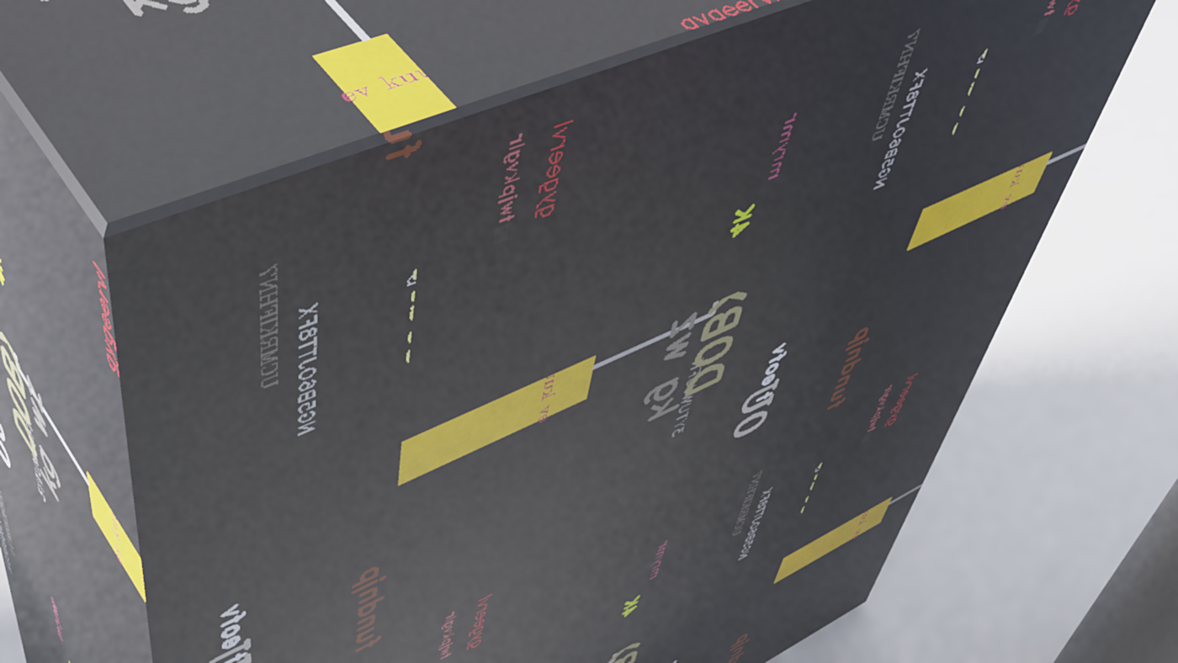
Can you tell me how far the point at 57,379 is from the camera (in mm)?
173

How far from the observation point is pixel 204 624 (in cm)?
18.8

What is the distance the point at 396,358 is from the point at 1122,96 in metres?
0.382

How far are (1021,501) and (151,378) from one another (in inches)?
10.59

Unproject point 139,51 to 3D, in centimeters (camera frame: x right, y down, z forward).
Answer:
(-4.4, -2.7, 15.3)

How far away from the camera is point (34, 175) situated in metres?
0.148

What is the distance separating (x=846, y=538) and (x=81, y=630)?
152 mm

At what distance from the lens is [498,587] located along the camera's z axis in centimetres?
23.0

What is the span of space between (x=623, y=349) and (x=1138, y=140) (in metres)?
0.328

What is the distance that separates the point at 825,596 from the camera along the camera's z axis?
1.071ft

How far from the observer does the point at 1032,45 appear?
217mm

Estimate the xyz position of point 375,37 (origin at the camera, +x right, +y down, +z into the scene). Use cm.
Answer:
(-2.2, -3.0, 16.0)

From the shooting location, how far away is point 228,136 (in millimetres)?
146

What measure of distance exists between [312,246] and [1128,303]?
1.072ft

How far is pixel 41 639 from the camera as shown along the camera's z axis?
0.257 metres

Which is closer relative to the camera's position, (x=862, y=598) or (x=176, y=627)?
(x=176, y=627)

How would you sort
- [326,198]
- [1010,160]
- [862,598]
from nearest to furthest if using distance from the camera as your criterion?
[326,198], [1010,160], [862,598]

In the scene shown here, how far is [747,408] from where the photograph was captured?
240 millimetres

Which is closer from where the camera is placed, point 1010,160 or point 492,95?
point 492,95

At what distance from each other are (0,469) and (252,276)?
0.098 m

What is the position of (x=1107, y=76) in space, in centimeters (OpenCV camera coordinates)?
(7.9, -3.9, 23.9)

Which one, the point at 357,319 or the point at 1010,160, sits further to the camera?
the point at 1010,160

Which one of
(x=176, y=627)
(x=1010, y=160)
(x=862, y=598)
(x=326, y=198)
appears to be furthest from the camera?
(x=862, y=598)
